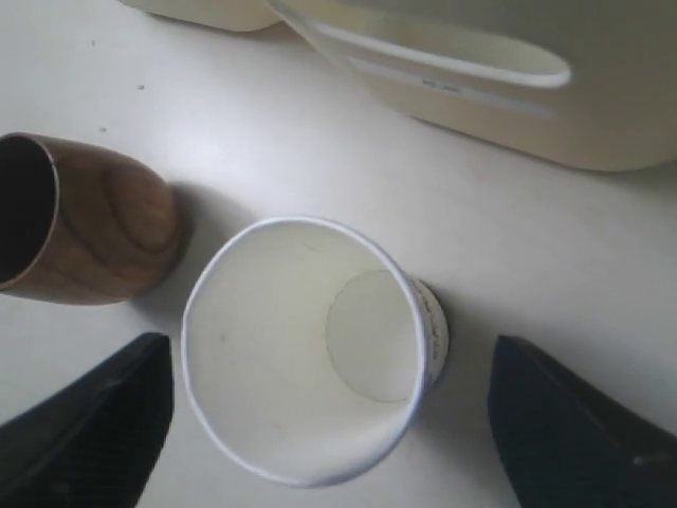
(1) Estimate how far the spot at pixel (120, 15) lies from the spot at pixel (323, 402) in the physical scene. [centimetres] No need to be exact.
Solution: About 27 centimetres.
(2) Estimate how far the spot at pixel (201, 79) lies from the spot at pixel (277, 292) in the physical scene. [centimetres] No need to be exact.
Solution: About 15 centimetres.
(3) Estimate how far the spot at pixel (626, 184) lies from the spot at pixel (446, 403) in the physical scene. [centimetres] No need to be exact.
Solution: About 11 centimetres.
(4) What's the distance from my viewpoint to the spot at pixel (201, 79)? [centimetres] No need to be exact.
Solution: Its depth is about 29 centimetres.
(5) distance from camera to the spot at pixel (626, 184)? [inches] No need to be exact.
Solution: 8 inches or so.
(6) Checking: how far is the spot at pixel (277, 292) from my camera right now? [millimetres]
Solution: It's 188 millimetres away.
